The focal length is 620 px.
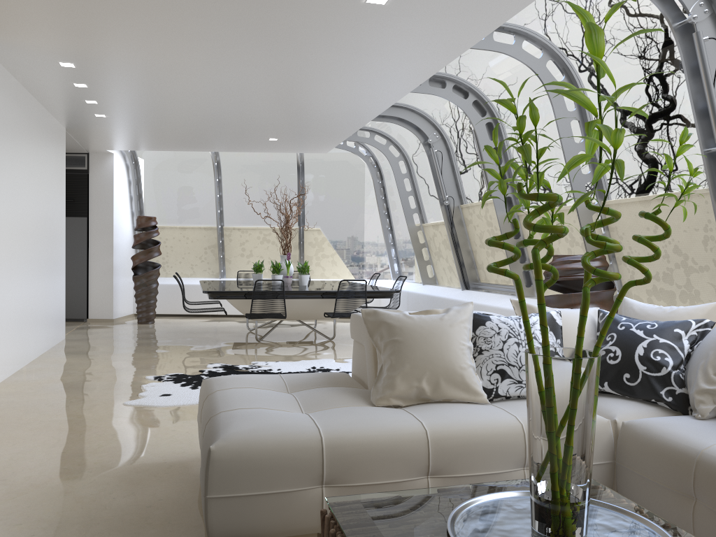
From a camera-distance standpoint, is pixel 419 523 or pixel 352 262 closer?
pixel 419 523

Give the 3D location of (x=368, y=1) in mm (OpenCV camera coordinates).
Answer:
(68, -1785, 4139)

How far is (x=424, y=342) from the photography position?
3078 millimetres

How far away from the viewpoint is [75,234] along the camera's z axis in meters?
10.6

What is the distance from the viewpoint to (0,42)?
5.04 m

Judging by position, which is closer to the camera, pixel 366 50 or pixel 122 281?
pixel 366 50

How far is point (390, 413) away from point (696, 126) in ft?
10.0

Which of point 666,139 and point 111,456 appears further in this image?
point 666,139

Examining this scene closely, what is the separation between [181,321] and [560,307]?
25.1 ft

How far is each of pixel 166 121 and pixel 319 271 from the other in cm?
492

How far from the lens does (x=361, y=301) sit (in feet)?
24.7

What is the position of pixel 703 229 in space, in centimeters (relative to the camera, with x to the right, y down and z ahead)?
(264, -30, 474)

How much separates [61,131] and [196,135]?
177 cm

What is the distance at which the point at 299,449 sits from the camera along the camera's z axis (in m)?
2.49

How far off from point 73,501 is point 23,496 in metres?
0.27

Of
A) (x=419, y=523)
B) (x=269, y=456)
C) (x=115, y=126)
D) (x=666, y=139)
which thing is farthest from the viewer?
(x=115, y=126)

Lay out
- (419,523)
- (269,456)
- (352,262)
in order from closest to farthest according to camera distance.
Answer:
(419,523) < (269,456) < (352,262)

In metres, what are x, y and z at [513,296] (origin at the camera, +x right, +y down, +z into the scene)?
(1.89, 0.34, 7.53)

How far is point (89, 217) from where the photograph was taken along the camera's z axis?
10647mm

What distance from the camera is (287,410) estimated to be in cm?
294

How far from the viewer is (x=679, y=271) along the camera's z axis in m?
5.10

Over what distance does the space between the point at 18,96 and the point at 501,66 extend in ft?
16.0

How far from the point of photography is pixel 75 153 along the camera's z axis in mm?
10609
